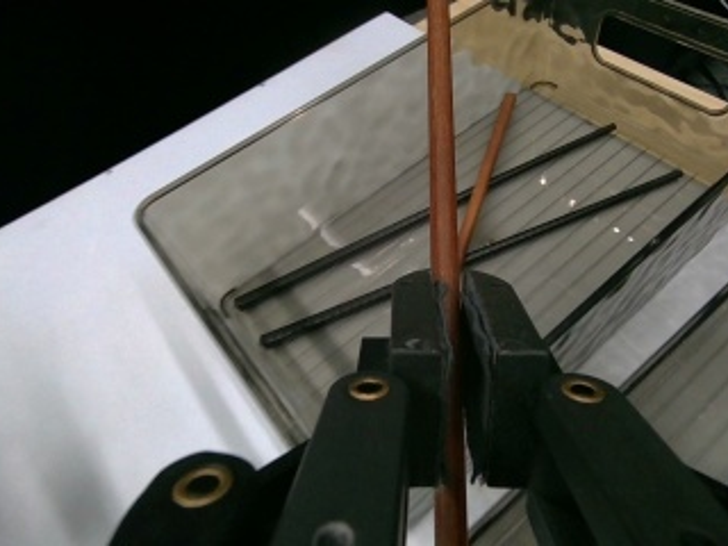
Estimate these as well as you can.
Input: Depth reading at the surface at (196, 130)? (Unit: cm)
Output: 36.4
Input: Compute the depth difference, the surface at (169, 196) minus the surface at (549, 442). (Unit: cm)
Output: 15.3
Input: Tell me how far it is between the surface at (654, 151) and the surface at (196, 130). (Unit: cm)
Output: 30.2
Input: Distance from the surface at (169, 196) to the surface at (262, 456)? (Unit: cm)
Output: 11.9
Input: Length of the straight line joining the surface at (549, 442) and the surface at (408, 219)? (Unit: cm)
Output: 21.4
